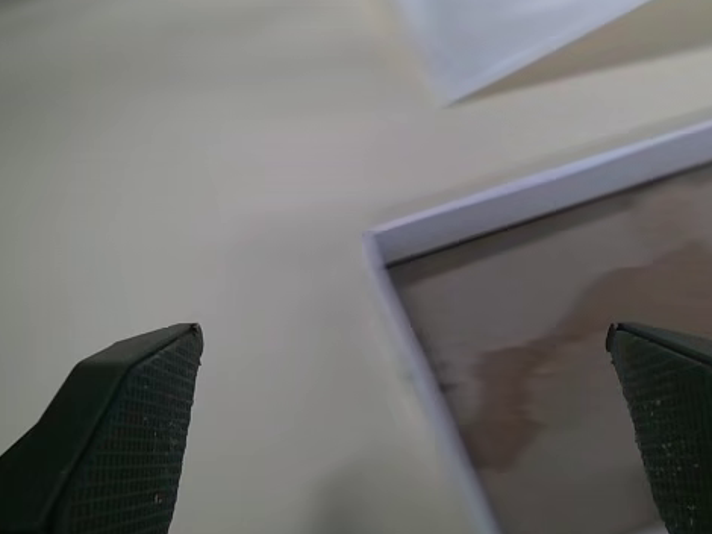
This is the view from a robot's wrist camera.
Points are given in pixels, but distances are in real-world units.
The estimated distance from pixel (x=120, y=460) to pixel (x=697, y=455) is 2.8 inches.
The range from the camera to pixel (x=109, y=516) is 2.5 inches.
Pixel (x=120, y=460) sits 2.6 inches from the camera.
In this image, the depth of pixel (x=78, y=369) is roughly 2.9 inches.
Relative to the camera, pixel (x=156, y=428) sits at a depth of 3.1 inches.
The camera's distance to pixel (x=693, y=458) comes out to 3.0 inches.
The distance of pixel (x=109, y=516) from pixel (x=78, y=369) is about 0.8 inches.
